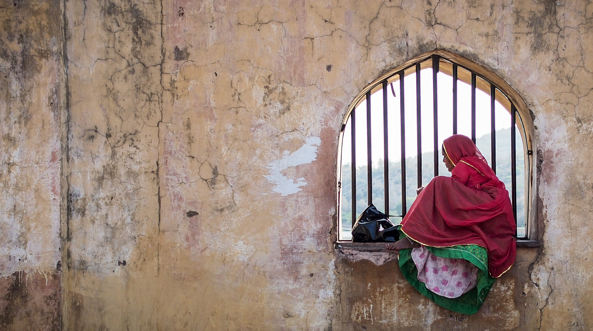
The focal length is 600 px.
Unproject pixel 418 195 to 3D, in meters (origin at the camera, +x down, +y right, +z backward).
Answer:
(0.22, 0.90, -4.35)

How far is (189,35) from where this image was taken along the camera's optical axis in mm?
4612

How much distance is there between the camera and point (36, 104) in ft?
14.1

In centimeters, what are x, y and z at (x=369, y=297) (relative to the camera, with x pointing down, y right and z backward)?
(98, 54, -438)

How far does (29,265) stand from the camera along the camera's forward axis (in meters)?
4.21

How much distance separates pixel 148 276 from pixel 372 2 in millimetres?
2641

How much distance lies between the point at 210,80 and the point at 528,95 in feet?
7.76

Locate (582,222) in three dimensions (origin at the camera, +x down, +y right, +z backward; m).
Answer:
(0.41, 2.09, -4.24)

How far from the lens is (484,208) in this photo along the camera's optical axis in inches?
162

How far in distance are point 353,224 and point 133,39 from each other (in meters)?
2.15

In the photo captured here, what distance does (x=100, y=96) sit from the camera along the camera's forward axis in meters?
4.48

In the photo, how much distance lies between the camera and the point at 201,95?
4.59m

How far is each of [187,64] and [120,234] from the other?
4.45 feet

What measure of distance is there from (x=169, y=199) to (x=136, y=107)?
72 centimetres

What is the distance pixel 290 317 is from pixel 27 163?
2.14m

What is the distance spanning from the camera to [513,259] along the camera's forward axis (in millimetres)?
4113

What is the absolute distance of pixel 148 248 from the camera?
453 centimetres

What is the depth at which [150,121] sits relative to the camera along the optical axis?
4.59 m
